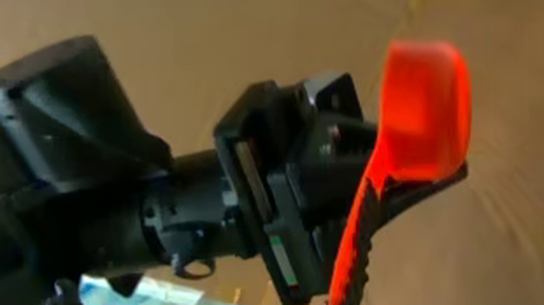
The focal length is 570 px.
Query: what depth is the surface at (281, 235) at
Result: Around 26.5 cm.
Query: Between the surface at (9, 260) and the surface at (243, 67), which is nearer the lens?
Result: The surface at (9, 260), it seems.
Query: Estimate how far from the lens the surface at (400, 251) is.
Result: It's 68.2 cm away.
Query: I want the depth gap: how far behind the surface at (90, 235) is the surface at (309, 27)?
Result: 57.0 cm more distance.
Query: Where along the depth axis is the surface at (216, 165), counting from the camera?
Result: Roughly 28.3 cm from the viewpoint.
